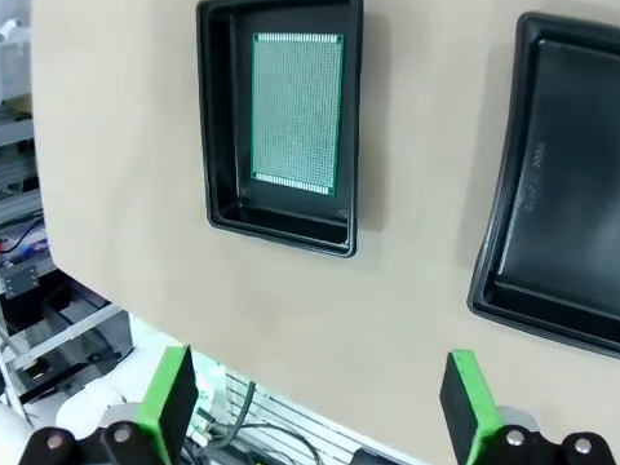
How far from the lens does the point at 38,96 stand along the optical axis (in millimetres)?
546

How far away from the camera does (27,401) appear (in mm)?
2312

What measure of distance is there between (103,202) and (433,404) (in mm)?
429

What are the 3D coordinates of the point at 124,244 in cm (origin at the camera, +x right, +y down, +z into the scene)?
(-22.2, 1.5, 52.6)

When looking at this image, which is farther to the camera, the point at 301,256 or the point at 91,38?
the point at 91,38

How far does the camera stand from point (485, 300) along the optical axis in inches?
11.11

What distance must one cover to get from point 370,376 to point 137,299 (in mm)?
315

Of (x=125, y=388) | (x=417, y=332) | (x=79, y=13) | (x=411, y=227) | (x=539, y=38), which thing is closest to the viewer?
(x=539, y=38)

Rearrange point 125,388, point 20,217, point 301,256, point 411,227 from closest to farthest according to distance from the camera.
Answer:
point 411,227 < point 301,256 < point 125,388 < point 20,217

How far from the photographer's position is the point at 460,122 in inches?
11.21

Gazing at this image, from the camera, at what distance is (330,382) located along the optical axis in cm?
41.9

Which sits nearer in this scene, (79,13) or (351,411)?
(351,411)

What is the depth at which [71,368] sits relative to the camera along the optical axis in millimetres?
2474

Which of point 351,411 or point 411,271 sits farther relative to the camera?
point 351,411

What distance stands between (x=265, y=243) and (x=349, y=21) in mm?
206

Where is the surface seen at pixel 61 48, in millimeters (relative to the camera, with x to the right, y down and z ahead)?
(-308, -228, 485)

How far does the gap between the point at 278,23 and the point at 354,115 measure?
10.3 cm

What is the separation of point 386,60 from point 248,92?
0.121m

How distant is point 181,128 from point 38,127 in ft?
1.013

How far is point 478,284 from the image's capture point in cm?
28.0

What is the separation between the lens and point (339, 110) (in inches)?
12.78

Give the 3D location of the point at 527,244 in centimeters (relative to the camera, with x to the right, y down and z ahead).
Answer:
(14.4, 0.8, 28.3)

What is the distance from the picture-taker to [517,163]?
0.833 ft
